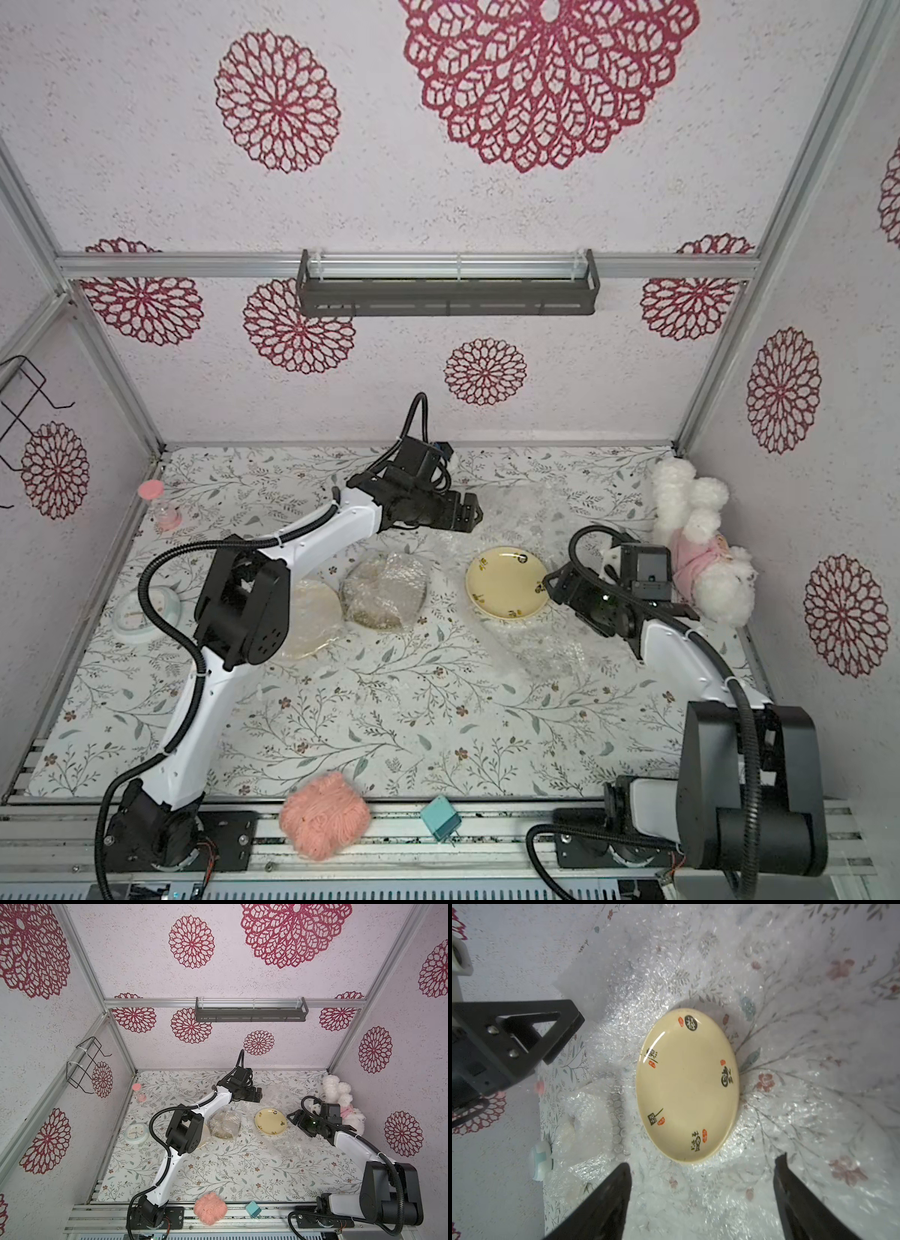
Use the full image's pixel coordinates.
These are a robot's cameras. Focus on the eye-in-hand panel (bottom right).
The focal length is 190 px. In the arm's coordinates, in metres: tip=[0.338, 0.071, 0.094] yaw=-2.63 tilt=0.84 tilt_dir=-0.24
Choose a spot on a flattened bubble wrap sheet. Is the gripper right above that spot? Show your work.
Flattened bubble wrap sheet: at (799, 1119)
Where the gripper would land: (765, 1138)
Error right in the picture ≈ 0.027 m
Error up in the picture ≈ 0.018 m
Picture right, in the arm's axes = (cos(yaw), sin(yaw)) = (cos(-2.63), sin(-2.63)) = (-0.872, -0.490)
Picture up, in the arm's axes = (-sin(yaw), cos(yaw)) = (0.490, -0.872)
Move = error right × picture right + error up × picture up = 0.027 × (-0.872, -0.490) + 0.018 × (0.490, -0.872) = (-0.015, -0.029) m
Goal = tip + move = (0.338, 0.071) + (-0.015, -0.029) = (0.323, 0.042) m
Distance to move = √((-0.015)² + (-0.029)²) = 0.033 m
Lined up (within 0.02 m)? 0.033 ≥ 0.02, so no
